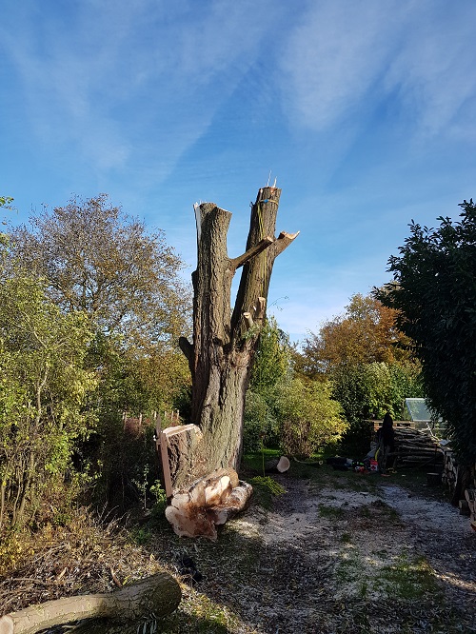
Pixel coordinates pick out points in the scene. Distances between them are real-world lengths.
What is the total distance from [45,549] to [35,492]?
2.80ft

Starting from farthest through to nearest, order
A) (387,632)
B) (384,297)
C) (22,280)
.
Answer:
(384,297) → (22,280) → (387,632)

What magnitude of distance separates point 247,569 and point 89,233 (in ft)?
52.3

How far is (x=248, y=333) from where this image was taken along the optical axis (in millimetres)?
8852

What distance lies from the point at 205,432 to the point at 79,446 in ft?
7.60

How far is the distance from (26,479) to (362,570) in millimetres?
4616

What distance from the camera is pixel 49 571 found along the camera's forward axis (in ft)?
19.1

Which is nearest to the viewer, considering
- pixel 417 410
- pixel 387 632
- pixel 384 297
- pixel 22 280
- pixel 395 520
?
pixel 387 632

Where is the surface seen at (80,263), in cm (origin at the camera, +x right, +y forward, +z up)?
(-611, 1895, 209)

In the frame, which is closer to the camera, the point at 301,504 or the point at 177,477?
the point at 177,477

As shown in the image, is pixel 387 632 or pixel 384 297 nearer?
pixel 387 632

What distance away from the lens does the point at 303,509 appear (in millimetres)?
9508

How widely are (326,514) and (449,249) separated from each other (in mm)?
5311

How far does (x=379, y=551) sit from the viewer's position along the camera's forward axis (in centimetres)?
690

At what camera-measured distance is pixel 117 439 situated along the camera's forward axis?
8.88m

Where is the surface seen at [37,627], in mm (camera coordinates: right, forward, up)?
(-1772, 4320, -2749)

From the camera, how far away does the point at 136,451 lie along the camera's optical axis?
9.18 m

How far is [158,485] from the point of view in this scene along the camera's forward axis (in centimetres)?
780

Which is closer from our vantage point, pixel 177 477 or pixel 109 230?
pixel 177 477

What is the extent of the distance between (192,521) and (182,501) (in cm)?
33

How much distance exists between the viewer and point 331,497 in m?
10.5

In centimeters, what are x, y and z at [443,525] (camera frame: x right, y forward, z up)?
(352, 839, -359)

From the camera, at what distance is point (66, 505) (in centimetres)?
719
